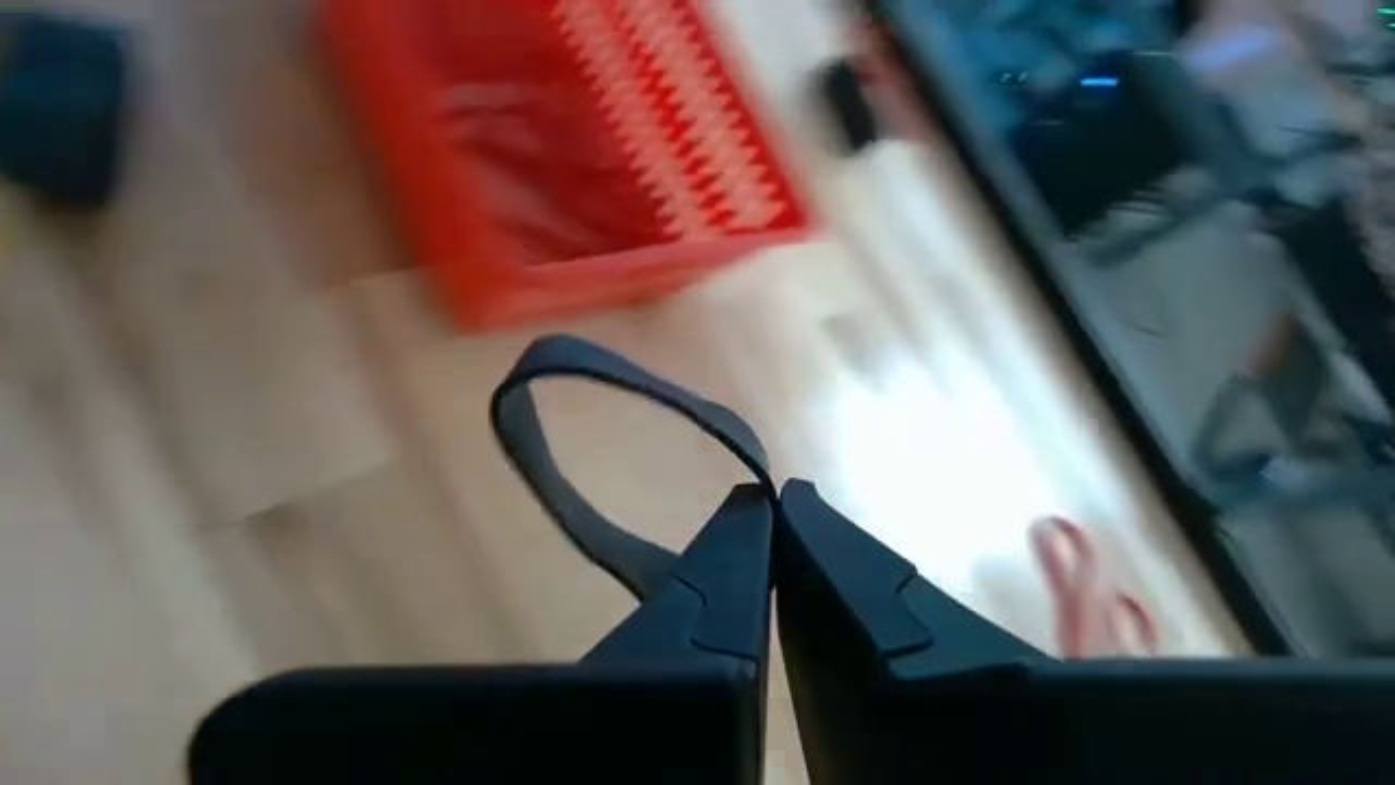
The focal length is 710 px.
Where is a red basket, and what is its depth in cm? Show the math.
Pixel: (589, 182)
Endpoints: (389, 189), (720, 54)
Size in the image = √((720 − 389)² + (189 − 54)²) = 357 px
Actual size ≈ 11.4 cm
Distance = focal length × actual size ÷ size in the image = 710 × 11.4 ÷ 357 = 22.7 cm
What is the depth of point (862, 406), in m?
0.29
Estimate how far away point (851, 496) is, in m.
0.27
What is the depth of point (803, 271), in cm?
30.3
